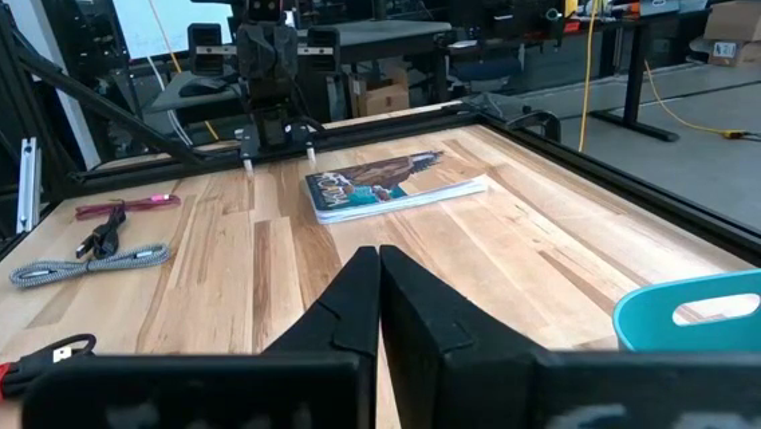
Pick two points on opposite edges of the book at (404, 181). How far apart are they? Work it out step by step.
True size: about 22.3 cm
Endpoints: (312, 200), (471, 168)
Size in pixels = sqrt((471 - 312)^2 + (200 - 168)^2) = 162 px
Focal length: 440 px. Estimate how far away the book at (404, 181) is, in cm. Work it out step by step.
Distance from the camera = focal length * true size / size in pixels = 440 * 22.3 / 162 = 60.6 cm
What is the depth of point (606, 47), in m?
3.818
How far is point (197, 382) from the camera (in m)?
0.035
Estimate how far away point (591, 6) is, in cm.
243.5
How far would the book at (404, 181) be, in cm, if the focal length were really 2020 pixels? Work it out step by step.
Distance from the camera = focal length * true size / size in pixels = 2020 * 22.3 / 162 = 278.1 cm
